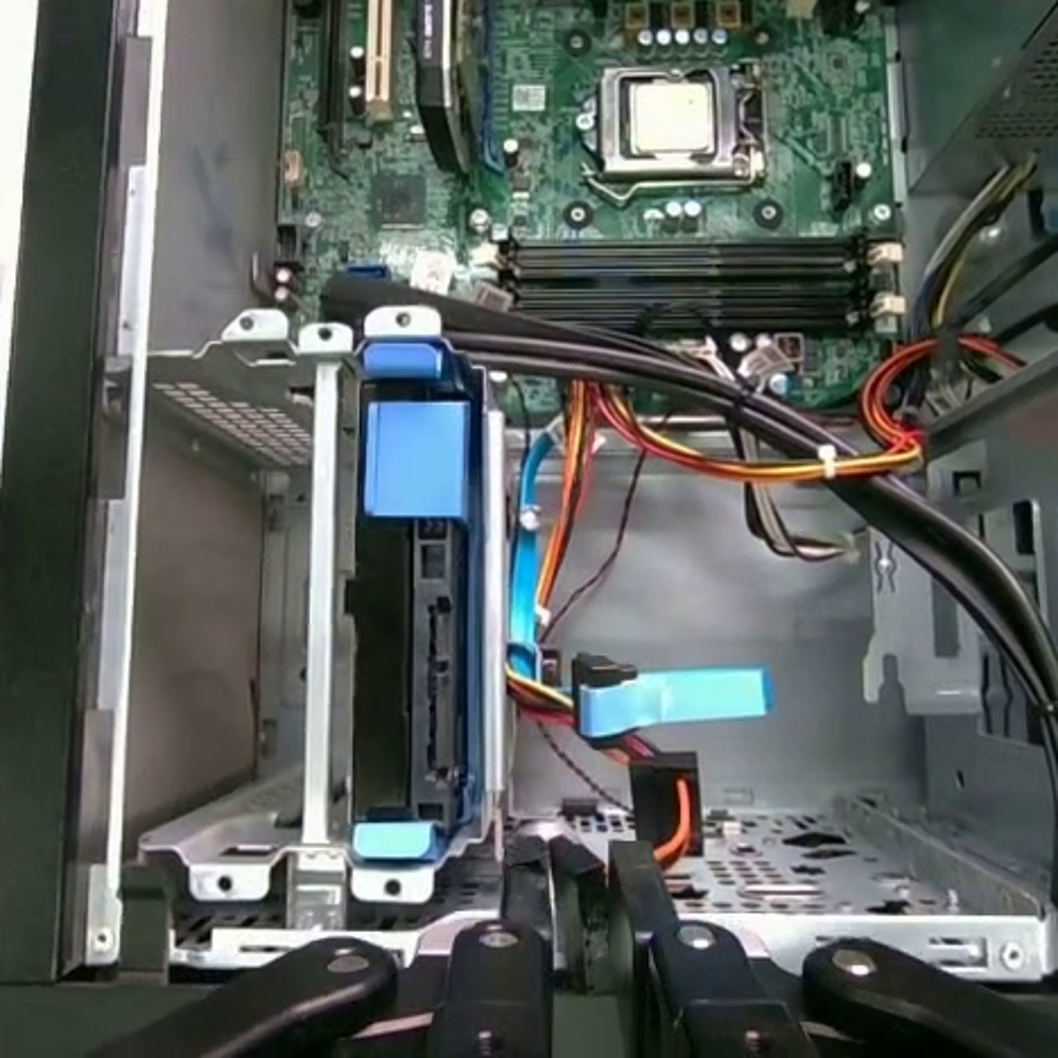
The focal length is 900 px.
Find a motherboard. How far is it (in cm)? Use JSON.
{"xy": [708, 177], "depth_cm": 34.8}
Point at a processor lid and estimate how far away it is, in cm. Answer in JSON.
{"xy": [674, 120], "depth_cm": 35.0}
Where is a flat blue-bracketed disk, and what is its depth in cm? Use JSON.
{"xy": [412, 631], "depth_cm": 19.8}
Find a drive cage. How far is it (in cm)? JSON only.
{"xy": [233, 844], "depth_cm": 20.2}
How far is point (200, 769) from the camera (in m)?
0.269
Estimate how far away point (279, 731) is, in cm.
34.4
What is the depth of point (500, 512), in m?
0.209
